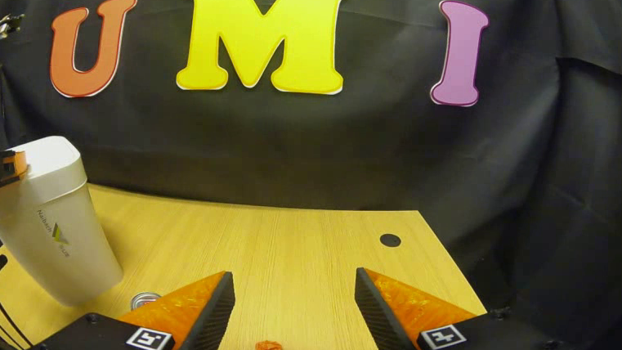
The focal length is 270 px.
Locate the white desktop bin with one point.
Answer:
[53, 240]

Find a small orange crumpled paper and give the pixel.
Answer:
(268, 348)

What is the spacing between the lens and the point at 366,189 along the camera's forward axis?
0.664 metres

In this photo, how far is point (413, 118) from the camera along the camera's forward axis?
0.557 metres

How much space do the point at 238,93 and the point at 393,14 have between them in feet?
1.301

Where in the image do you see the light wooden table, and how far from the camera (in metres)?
(294, 249), 0.549 metres

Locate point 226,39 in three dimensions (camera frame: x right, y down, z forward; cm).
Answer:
(-17.0, -31.3, 44.8)

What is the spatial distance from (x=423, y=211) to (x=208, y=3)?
0.814 metres

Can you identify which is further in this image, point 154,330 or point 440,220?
point 440,220

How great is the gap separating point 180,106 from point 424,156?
59.4cm

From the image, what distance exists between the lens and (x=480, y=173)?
2.074 ft

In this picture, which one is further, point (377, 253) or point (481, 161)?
point (481, 161)

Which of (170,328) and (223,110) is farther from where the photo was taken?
(223,110)

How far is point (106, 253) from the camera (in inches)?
13.28

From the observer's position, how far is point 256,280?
45.8 centimetres

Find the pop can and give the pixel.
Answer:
(145, 299)

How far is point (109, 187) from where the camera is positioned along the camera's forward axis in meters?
0.621

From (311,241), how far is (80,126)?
710mm

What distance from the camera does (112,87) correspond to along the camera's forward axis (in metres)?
0.460

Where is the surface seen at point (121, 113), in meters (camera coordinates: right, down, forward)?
(-0.457, -0.162, 0.492)

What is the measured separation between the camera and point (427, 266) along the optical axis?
51.8cm
